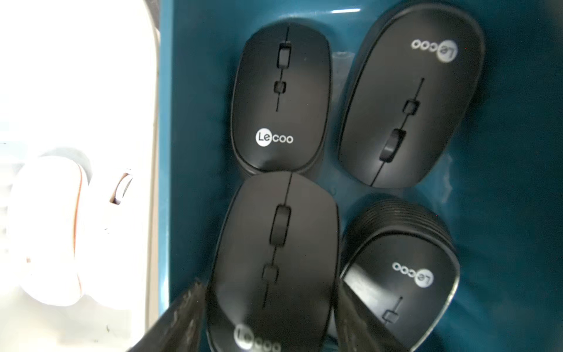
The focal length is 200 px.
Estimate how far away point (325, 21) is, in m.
0.123
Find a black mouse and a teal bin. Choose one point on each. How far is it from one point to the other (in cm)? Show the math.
Black mouse: at (270, 292), depth ≈ 8.2 cm
Teal bin: at (491, 187), depth ≈ 10.0 cm
Difference in the image plane ≈ 11.9 cm
Depth difference = 10.0 - 8.2 = 1.8 cm
Straight-line distance = √(difference in the image plane² + depth difference²) = √(11.9² + 1.8²) = 12.0 cm
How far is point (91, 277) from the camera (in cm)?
14.2
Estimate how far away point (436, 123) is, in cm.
9.7
